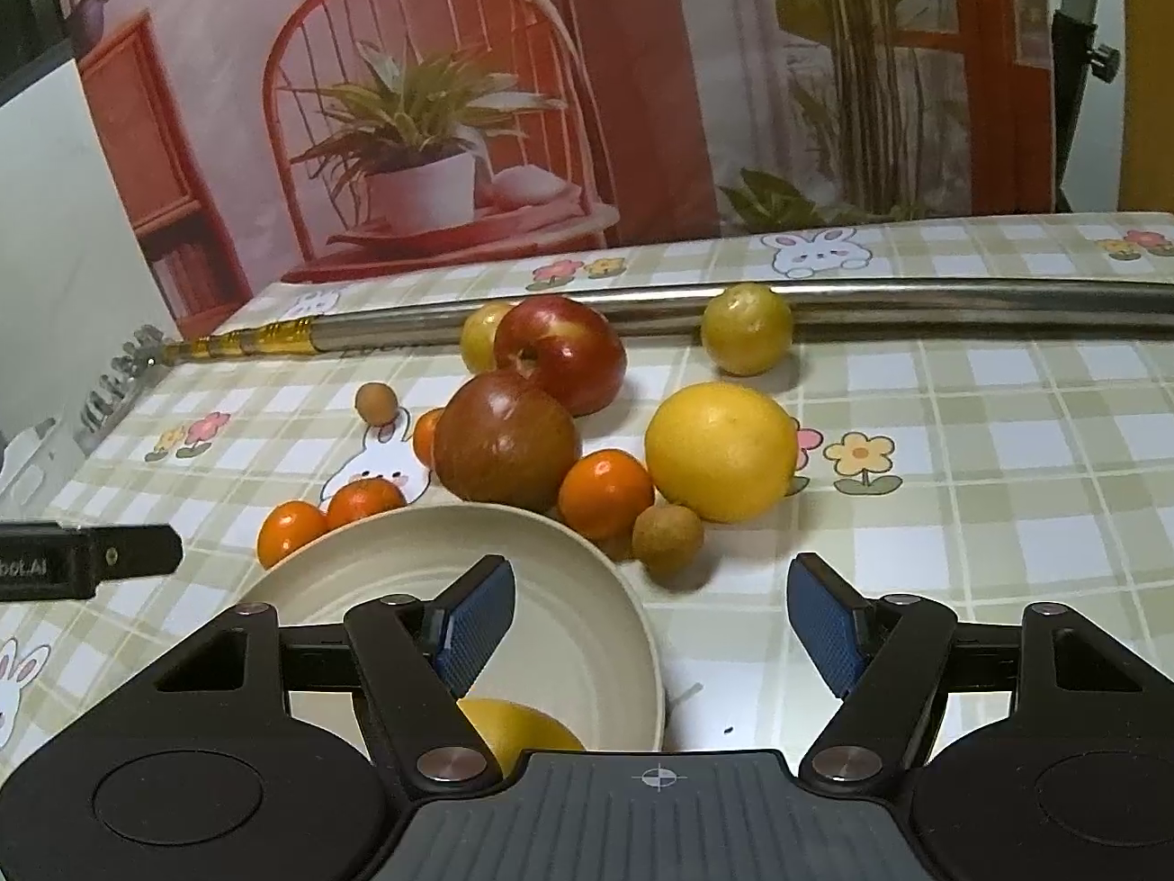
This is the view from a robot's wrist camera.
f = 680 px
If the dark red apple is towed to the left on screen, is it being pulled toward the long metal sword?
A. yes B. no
B
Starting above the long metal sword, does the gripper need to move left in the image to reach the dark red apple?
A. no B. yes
B
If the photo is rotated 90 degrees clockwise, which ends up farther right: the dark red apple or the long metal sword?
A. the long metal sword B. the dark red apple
A
